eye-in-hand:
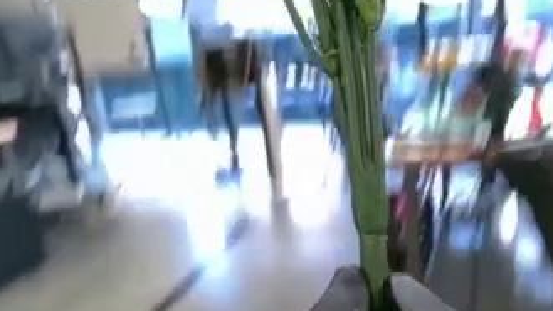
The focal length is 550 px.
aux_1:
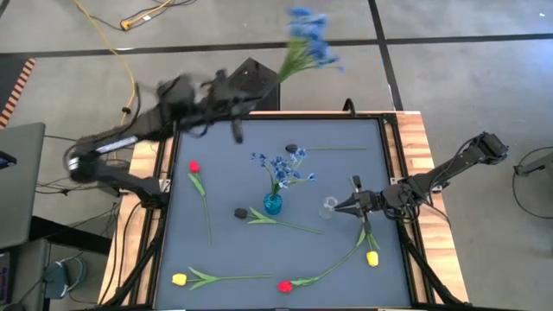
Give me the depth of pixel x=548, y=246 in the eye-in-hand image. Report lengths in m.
0.6 meters.
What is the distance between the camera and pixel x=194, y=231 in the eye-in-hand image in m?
3.5 meters.
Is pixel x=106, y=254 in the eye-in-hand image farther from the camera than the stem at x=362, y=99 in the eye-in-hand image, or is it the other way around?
Pixel x=106, y=254 in the eye-in-hand image.
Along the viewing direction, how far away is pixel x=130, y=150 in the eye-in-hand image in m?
4.4 meters.
